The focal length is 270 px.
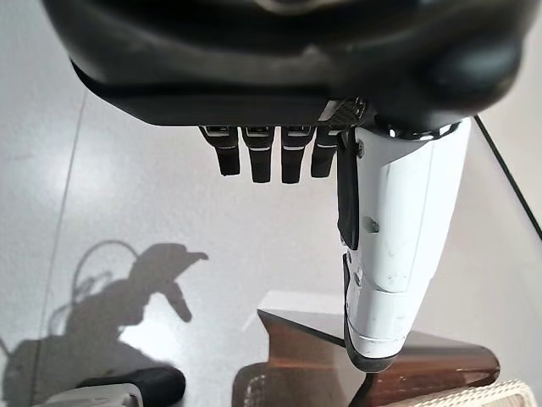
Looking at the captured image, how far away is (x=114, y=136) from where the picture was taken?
645mm

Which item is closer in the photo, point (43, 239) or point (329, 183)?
point (43, 239)

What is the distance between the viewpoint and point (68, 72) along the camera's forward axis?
650mm

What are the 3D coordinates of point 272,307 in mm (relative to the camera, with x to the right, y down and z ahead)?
(-12, 259, 665)

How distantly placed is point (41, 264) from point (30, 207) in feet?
0.366

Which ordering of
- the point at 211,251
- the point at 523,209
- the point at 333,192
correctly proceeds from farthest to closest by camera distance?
1. the point at 523,209
2. the point at 333,192
3. the point at 211,251

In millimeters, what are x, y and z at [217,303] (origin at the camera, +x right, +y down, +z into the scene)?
(-132, 228, 610)

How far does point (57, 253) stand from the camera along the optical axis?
1.687ft

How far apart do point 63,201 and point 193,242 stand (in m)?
0.263

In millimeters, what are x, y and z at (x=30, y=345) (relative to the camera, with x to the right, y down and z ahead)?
(-407, 240, 455)

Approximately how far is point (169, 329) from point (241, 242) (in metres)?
0.241

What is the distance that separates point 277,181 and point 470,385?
23.53 inches

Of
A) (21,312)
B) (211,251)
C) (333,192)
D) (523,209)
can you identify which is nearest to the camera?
(21,312)

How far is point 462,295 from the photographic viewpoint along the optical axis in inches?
41.75

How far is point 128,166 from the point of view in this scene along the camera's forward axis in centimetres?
63.2

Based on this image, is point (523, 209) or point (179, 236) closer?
point (179, 236)

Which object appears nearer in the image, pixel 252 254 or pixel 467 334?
pixel 252 254

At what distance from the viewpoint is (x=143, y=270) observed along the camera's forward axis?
568mm

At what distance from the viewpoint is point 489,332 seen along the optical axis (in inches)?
42.07

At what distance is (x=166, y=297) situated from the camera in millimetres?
569

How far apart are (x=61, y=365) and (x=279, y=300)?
1.394ft

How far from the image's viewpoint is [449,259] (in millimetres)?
1104

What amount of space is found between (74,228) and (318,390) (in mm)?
626
